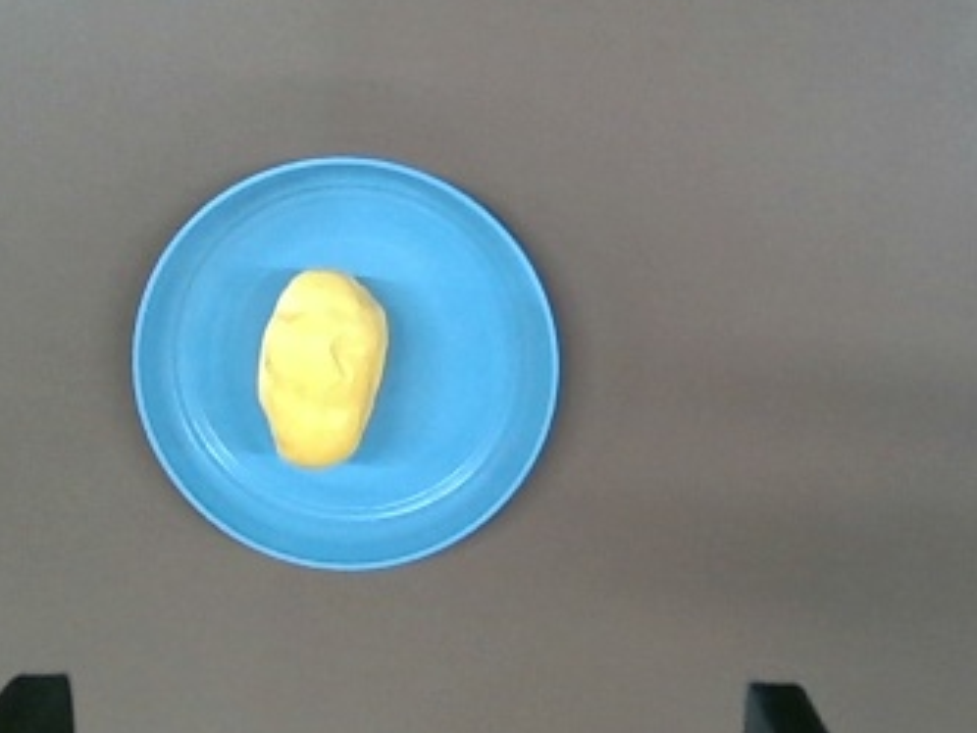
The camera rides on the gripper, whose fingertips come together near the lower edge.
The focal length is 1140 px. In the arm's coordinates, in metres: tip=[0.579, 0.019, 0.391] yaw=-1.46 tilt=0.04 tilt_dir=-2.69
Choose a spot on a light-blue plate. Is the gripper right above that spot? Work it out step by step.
Light-blue plate: at (472, 363)
Going straight down, the gripper lands at: (455, 297)
Offset right in the picture ≈ 0.008 m
Offset up in the picture ≈ -0.032 m
Picture right, in the arm's axes = (cos(yaw), sin(yaw)) = (cos(-1.46), sin(-1.46)) = (0.111, -0.994)
Picture up, in the arm's axes = (-sin(yaw), cos(yaw)) = (0.994, 0.111)
Move = offset right × picture right + offset up × picture up = 0.008 × (0.111, -0.994) + (-0.032) × (0.994, 0.111) = (-0.031, -0.012) m
New position = tip + move = (0.579, 0.019) + (-0.031, -0.012) = (0.548, 0.007) m
Length of the move = √((-0.031)² + (-0.012)²) = 0.033 m
Lined up (within 0.02 m)? 0.033 ≥ 0.02, so no
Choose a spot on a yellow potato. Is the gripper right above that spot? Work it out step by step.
Yellow potato: at (328, 334)
Going straight down, the gripper lands at: (455, 297)
Offset right in the picture ≈ -0.055 m
Offset up in the picture ≈ -0.008 m
Picture right, in the arm's axes = (cos(yaw), sin(yaw)) = (cos(-1.46), sin(-1.46)) = (0.111, -0.994)
Picture up, in the arm's axes = (-sin(yaw), cos(yaw)) = (0.994, 0.111)
Move = offset right × picture right + offset up × picture up = -0.055 × (0.111, -0.994) + (-0.008) × (0.994, 0.111) = (-0.014, 0.054) m
New position = tip + move = (0.579, 0.019) + (-0.014, 0.054) = (0.565, 0.073) m
Length of the move = √((-0.014)² + 0.054²) = 0.056 m
Lined up (within 0.02 m)? 0.056 ≥ 0.02, so no
